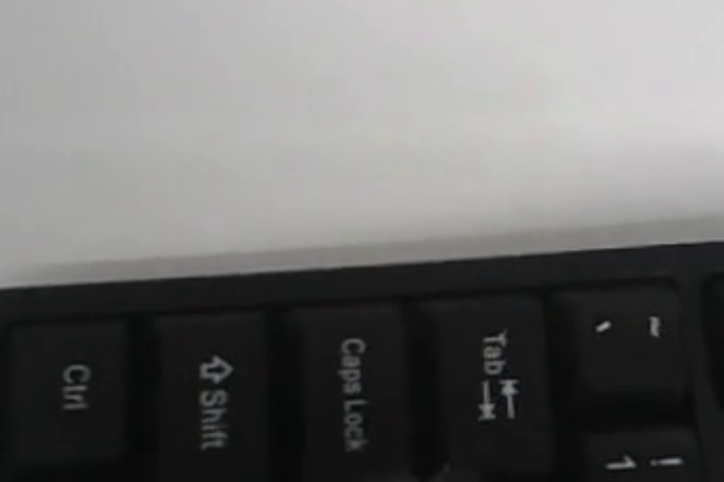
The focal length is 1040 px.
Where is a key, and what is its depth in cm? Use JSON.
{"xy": [66, 370], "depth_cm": 14.2}
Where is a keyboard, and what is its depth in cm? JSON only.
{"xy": [128, 457], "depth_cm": 13.9}
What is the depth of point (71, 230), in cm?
16.5
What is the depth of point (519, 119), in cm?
17.3
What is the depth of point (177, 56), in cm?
17.3
